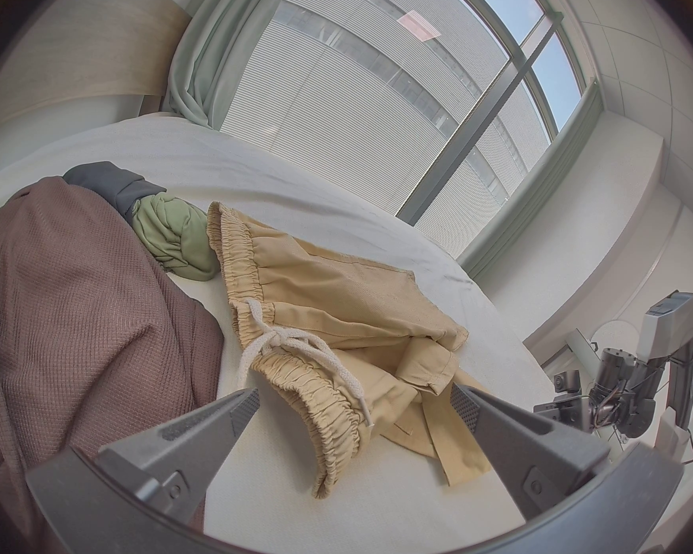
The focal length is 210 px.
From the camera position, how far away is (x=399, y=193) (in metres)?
1.388

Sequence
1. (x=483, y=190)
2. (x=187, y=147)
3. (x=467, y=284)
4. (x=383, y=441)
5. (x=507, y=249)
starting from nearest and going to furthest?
(x=383, y=441), (x=187, y=147), (x=467, y=284), (x=483, y=190), (x=507, y=249)

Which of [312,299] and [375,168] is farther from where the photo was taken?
[375,168]

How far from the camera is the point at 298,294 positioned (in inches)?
6.80

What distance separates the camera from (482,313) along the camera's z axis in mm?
722

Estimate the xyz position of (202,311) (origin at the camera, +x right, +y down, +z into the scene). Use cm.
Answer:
(-13.2, 3.1, 16.4)

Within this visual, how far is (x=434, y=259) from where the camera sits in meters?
0.917

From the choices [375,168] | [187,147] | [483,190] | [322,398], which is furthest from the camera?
[483,190]

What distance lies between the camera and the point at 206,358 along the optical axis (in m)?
0.137

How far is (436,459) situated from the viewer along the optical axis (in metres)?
0.169

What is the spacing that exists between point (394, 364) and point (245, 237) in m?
0.200

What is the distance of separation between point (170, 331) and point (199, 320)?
0.034 meters

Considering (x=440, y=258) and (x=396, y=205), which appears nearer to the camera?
(x=440, y=258)

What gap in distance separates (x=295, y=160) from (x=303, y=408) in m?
1.245

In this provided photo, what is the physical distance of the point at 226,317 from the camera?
0.183m

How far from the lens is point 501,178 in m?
1.352

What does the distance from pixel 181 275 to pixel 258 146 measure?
108.4 cm

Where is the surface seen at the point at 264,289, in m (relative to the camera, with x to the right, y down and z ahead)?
(-0.069, 0.010, 0.166)

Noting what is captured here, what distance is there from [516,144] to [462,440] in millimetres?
2039

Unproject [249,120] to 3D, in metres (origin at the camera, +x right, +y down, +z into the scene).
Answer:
(-0.502, -0.810, 0.852)

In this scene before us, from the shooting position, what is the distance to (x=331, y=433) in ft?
0.332

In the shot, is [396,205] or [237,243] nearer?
[237,243]

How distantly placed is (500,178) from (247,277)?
6.486 feet
